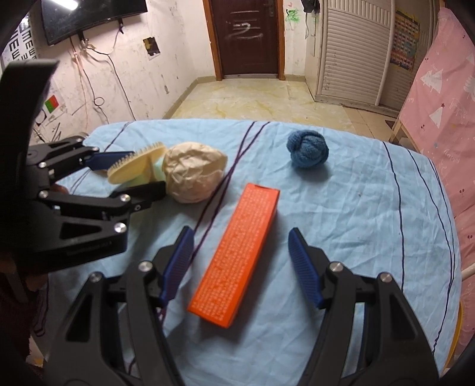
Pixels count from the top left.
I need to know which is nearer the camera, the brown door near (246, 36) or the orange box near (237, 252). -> the orange box
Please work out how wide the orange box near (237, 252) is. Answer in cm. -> roughly 2.4 centimetres
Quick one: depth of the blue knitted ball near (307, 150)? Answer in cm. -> roughly 14.0 centimetres
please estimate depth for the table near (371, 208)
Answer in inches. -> roughly 4.9 inches
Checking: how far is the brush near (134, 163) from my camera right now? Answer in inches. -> roughly 5.0 inches
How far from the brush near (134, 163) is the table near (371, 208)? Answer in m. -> roughly 0.197 metres
